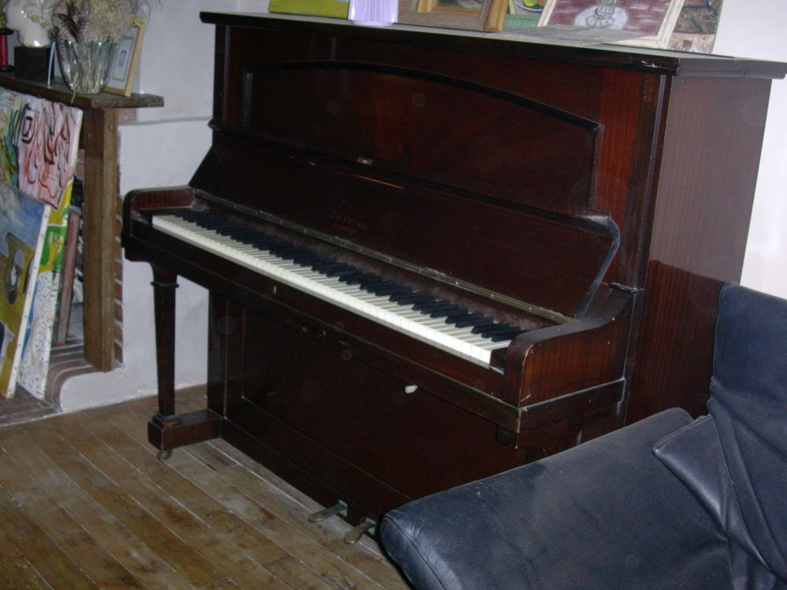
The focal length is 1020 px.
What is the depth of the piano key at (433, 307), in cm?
200.1
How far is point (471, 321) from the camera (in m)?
1.906
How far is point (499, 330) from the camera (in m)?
1.857
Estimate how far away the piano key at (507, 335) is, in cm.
184.3
